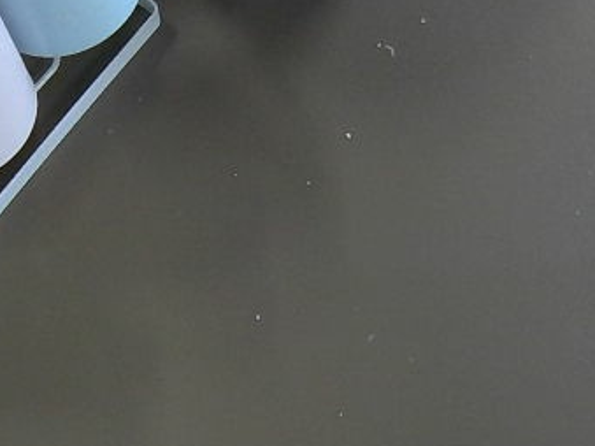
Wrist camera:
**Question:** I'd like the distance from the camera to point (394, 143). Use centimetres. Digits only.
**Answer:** 45.2

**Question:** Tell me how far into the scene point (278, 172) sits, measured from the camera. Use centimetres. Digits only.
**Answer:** 44.3

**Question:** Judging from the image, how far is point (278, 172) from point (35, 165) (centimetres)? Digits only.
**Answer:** 12.8

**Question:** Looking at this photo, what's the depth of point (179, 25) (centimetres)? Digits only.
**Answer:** 46.0

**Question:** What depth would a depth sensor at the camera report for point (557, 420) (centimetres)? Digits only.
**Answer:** 41.9

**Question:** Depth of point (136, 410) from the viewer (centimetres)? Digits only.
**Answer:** 40.4

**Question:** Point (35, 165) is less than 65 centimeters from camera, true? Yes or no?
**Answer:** yes

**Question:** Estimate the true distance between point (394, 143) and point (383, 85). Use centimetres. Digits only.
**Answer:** 3.4

